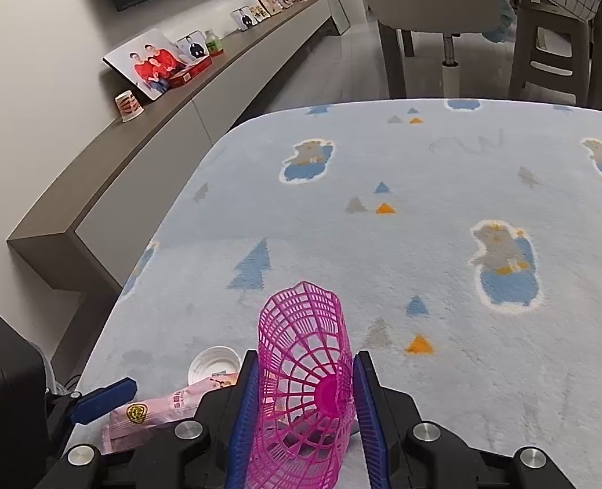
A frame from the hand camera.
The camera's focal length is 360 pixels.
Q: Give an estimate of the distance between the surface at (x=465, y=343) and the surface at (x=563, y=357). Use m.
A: Roughly 0.07 m.
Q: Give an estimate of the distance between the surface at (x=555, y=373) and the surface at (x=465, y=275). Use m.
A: Roughly 0.10 m.
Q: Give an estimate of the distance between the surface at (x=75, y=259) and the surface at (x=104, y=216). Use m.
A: Roughly 0.11 m.
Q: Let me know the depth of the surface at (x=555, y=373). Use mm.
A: 171 mm, roughly.
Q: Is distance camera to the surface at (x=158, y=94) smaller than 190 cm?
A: yes
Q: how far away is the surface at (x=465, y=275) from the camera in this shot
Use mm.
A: 239 mm, roughly.
